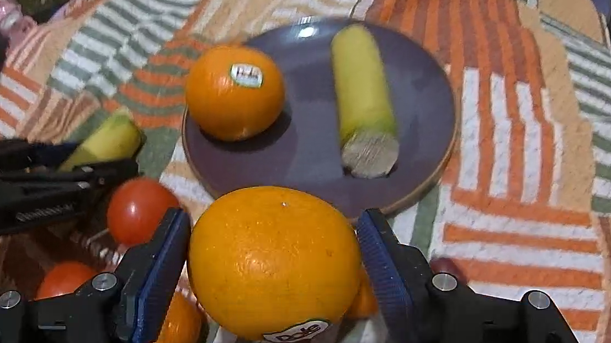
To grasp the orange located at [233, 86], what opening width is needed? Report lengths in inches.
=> 2.5 in.
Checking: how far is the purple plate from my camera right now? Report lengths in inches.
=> 8.8 in.
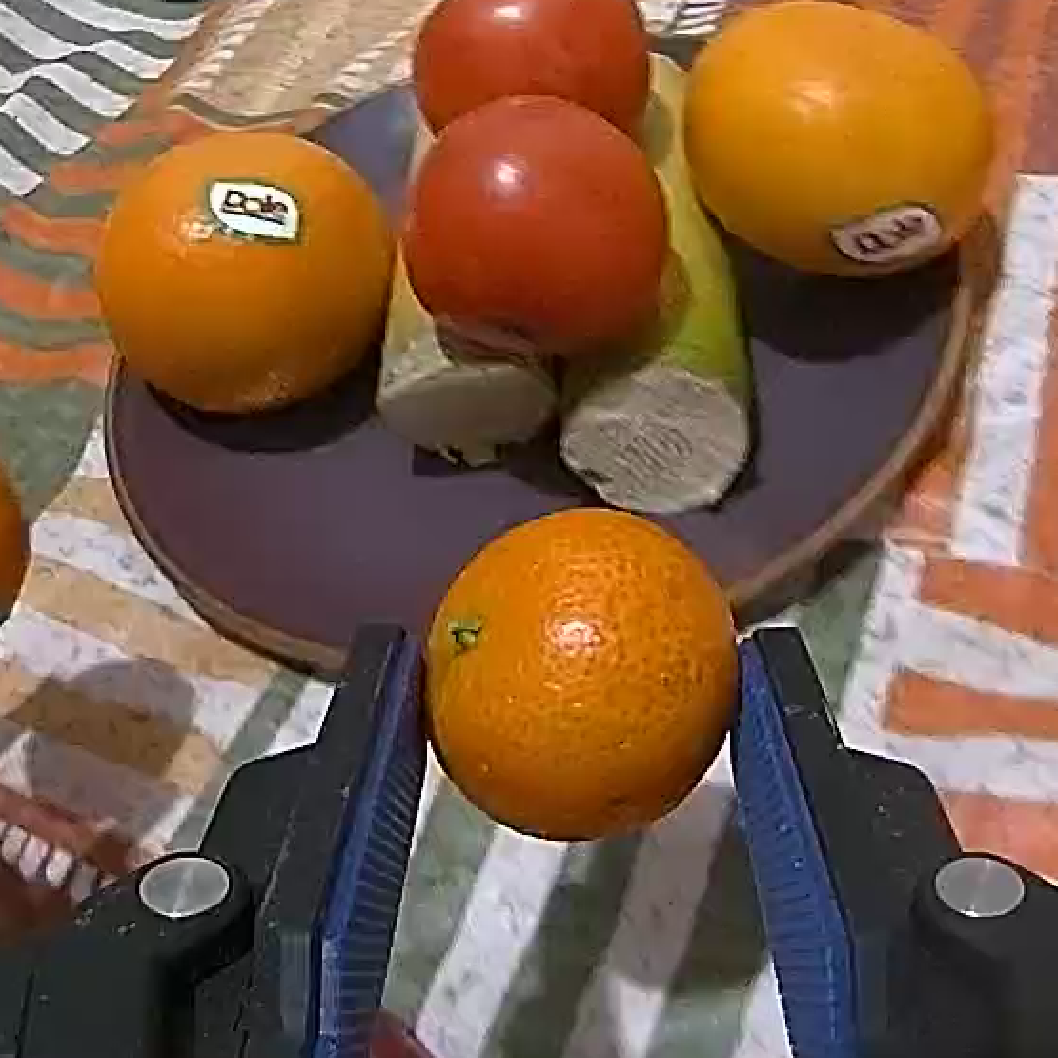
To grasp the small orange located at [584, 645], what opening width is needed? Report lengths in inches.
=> 1.2 in.
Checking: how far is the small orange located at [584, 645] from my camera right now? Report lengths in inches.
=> 4.2 in.
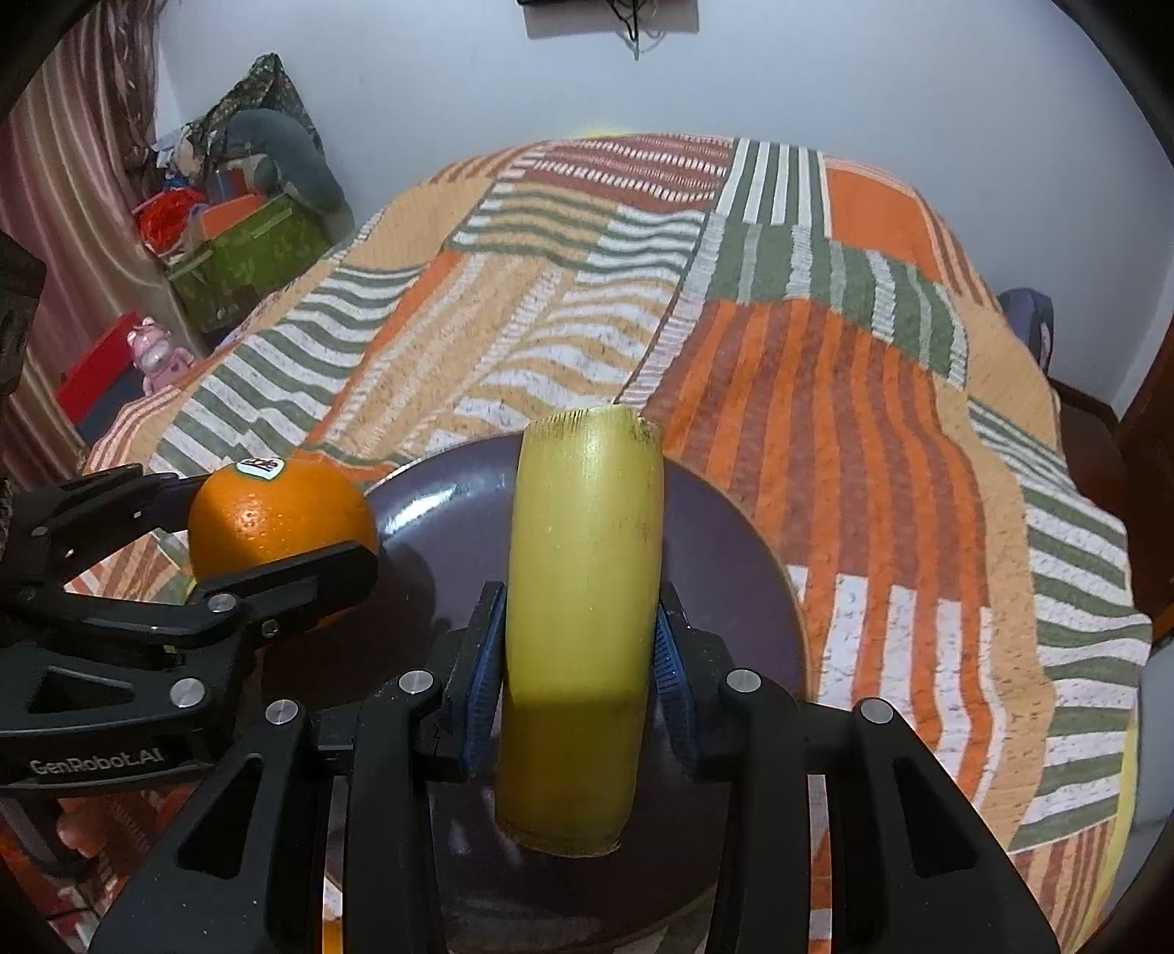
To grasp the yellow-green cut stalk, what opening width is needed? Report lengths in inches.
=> 1.3 in.
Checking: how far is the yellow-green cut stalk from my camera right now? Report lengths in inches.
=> 3.8 in.
